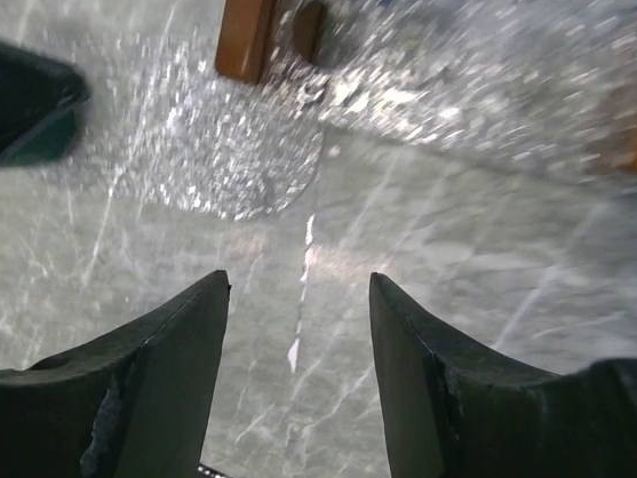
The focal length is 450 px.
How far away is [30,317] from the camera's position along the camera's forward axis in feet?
1.339

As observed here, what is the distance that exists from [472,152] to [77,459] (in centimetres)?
23.4

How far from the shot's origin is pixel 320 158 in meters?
0.280

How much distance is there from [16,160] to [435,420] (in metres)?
0.362

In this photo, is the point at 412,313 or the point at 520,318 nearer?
the point at 412,313

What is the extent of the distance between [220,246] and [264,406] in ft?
0.393

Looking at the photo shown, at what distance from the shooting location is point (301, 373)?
0.310m

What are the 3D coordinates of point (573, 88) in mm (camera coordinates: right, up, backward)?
(129, 76, -225)

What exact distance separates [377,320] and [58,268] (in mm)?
352

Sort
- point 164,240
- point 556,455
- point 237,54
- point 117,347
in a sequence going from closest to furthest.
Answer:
point 556,455 → point 117,347 → point 237,54 → point 164,240

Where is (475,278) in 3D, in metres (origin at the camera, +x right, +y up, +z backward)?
(0.089, -0.022, -0.258)

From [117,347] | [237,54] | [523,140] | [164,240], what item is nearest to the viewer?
[117,347]

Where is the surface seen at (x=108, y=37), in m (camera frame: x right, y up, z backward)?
(-0.156, 0.150, -0.325)

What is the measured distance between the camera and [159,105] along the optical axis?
0.318m

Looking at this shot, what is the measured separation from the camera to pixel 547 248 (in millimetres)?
241

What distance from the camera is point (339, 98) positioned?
0.243 m

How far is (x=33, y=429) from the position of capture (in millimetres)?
52

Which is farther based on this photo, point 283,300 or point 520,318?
point 283,300

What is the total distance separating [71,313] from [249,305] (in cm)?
18.1

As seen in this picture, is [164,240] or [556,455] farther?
[164,240]

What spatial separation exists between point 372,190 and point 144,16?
0.205 m

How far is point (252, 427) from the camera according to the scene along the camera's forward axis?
13.12 inches

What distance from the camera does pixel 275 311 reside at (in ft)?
1.017
